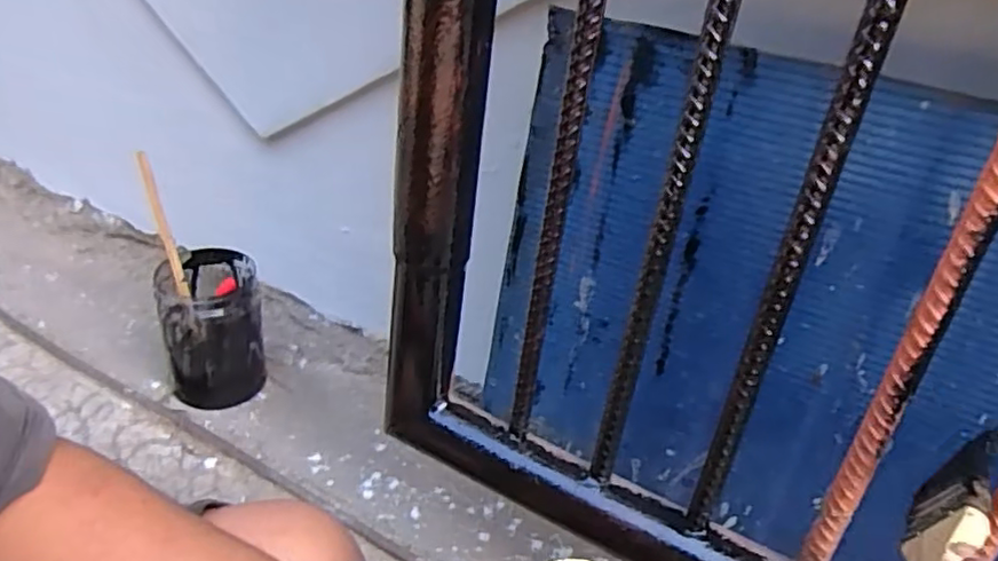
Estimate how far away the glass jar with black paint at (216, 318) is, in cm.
66.7
